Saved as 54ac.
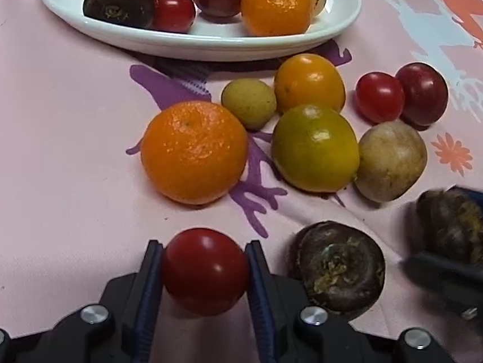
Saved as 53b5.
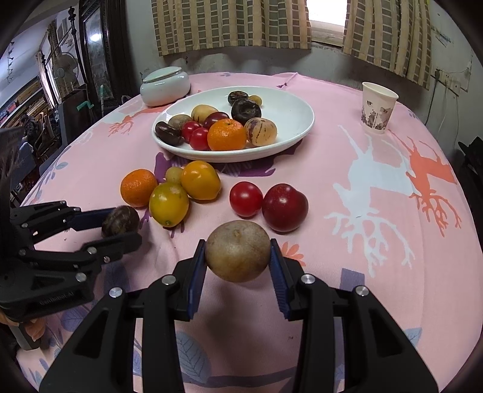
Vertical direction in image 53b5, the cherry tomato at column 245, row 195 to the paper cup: up.
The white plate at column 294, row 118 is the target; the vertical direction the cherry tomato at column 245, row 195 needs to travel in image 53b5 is up.
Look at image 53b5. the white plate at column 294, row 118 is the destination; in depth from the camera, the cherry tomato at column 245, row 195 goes farther
